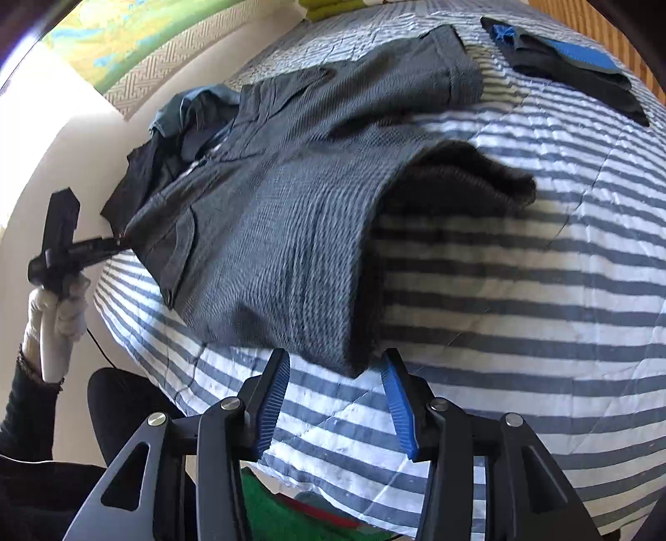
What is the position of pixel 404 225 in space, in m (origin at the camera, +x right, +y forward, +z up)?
(0.046, 0.161, 0.038)

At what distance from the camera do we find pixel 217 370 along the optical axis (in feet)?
0.604

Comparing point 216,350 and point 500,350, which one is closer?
point 500,350

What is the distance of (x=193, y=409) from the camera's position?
0.173 metres

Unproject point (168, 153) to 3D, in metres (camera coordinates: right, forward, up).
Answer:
(-0.344, 0.397, 0.271)

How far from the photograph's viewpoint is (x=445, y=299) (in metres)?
0.133

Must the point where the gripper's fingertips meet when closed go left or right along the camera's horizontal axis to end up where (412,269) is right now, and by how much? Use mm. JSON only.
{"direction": "right", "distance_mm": 46}

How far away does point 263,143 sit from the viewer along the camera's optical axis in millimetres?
277

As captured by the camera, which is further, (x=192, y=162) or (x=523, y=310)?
(x=192, y=162)

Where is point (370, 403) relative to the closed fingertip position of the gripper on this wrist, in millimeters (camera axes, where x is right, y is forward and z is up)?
(19, 0, -30)

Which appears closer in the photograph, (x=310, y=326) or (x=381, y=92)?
(x=310, y=326)

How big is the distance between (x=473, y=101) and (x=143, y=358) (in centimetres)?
45.7

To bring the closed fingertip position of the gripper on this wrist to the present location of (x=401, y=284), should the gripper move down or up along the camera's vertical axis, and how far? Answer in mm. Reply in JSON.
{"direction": "up", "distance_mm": 36}

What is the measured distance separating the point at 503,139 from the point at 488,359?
169 mm

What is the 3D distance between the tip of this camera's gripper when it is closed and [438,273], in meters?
0.074

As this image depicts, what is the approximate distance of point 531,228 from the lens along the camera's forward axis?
0.120 m

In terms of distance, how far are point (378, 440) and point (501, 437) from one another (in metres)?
0.080

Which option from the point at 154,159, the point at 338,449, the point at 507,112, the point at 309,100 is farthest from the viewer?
the point at 154,159

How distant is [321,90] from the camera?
258 millimetres

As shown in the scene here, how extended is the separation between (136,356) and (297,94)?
425 mm

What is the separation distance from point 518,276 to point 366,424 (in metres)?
0.119

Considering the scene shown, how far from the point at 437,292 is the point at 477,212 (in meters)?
0.060

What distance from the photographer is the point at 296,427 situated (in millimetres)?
139

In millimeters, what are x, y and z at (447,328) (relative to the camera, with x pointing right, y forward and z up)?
(61, 127, -24)

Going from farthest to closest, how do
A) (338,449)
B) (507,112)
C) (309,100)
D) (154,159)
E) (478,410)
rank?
(154,159) → (309,100) → (507,112) → (338,449) → (478,410)

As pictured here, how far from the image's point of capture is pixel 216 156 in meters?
0.339

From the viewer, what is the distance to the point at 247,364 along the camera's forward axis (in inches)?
6.85
